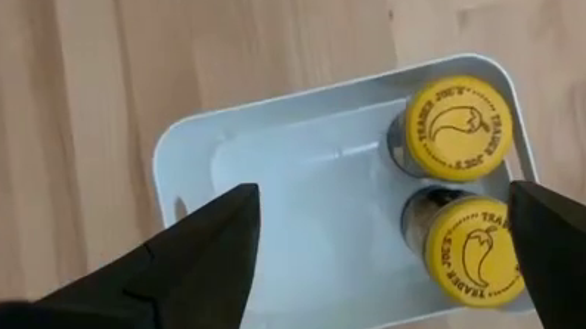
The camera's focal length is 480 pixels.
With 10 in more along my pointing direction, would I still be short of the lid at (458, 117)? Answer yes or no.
no

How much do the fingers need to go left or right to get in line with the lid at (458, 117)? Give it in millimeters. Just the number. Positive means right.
+43

